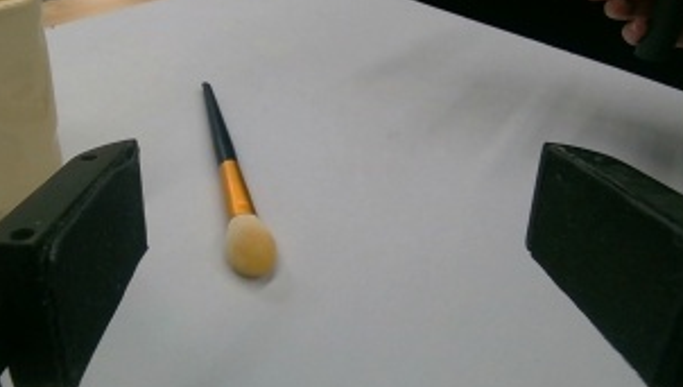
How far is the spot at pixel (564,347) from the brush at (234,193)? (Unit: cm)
Around 18 centimetres
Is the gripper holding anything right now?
No, its jaws are open and empty
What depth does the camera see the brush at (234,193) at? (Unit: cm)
Around 27 centimetres
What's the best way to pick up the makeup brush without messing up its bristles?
Grip it by the handle
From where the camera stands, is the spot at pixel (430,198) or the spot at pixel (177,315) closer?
The spot at pixel (177,315)
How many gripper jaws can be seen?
Two
